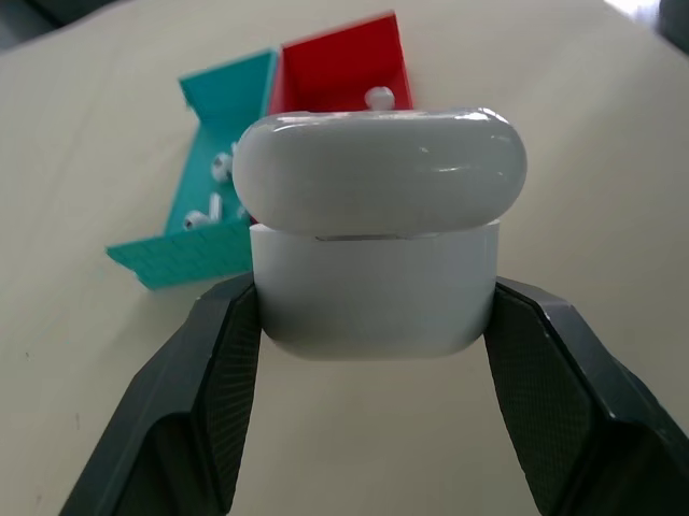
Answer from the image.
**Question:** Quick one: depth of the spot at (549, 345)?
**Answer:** From where the picture was taken, the spot at (549, 345) is about 6.8 centimetres away.

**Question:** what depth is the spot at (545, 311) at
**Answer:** The z-distance from the camera to the spot at (545, 311) is 7.4 centimetres.

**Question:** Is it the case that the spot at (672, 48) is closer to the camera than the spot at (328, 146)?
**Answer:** Nope

